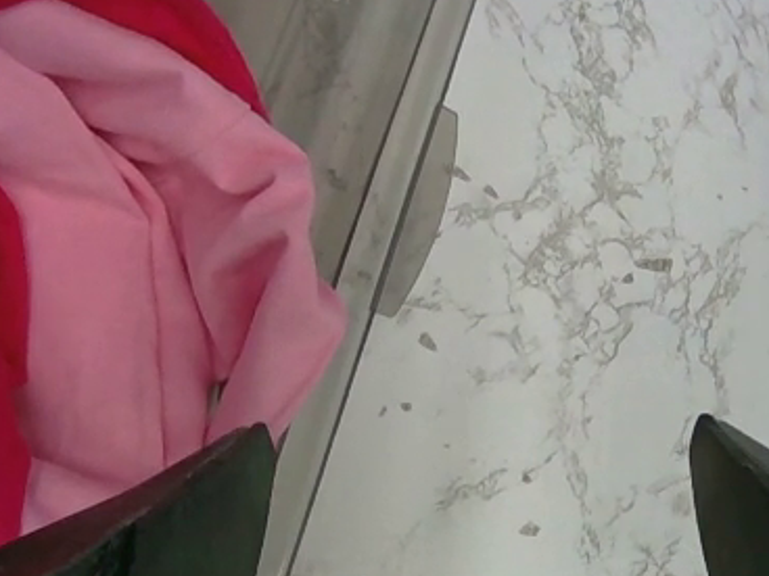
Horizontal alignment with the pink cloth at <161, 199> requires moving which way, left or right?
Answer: left
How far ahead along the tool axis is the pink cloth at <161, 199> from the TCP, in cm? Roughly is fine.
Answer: 15
